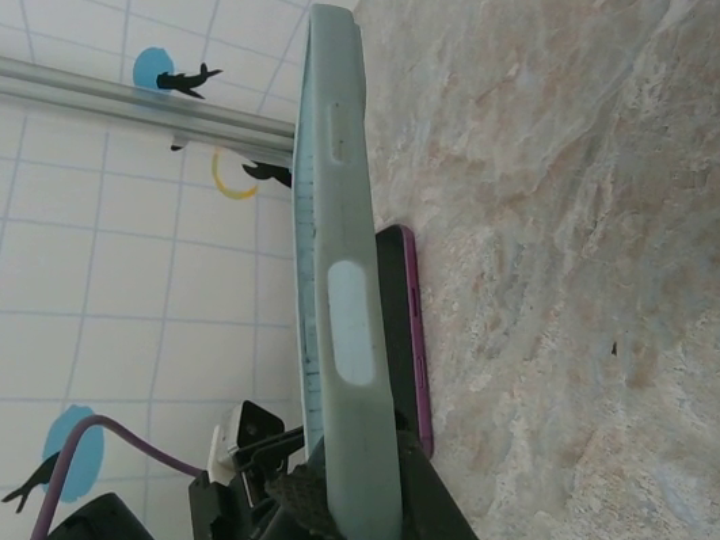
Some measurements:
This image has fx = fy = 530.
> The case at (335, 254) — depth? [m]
~0.08 meters
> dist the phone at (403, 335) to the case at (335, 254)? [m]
~0.23 meters
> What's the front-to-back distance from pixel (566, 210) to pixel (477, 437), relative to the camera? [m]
~0.04 meters
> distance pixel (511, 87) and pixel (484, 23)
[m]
~0.05 meters
